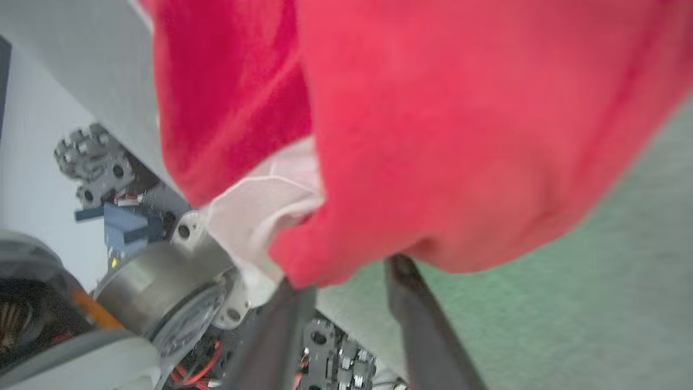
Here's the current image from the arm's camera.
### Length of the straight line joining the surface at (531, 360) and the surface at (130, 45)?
Best guess: 24.9 cm.

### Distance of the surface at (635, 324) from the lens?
I'd estimate 9.9 cm.

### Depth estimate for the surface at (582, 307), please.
Maybe 10.3 cm.

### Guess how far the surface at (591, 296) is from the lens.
Roughly 10.1 cm from the viewpoint.

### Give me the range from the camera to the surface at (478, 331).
It's 12.1 cm away.

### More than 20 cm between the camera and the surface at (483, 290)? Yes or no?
No

